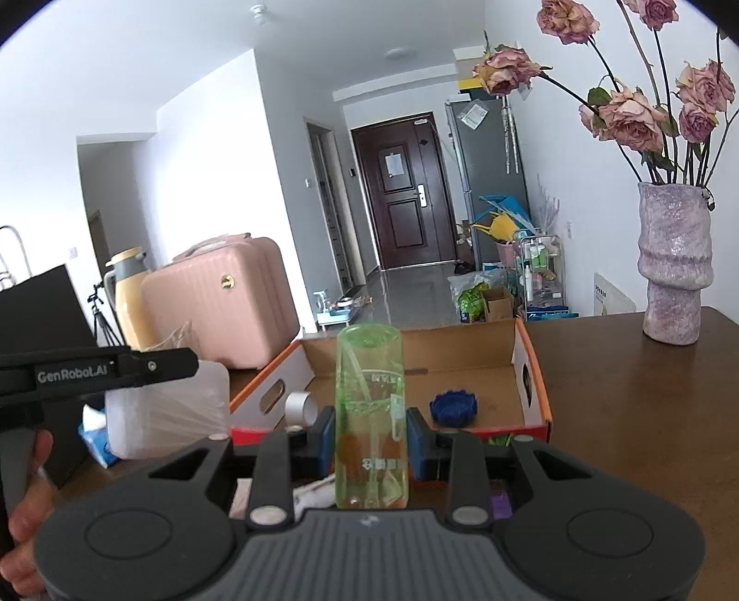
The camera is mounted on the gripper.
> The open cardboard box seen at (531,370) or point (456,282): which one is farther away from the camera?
point (456,282)
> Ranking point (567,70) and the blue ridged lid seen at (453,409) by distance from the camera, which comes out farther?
point (567,70)
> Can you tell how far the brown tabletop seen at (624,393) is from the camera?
33 centimeters
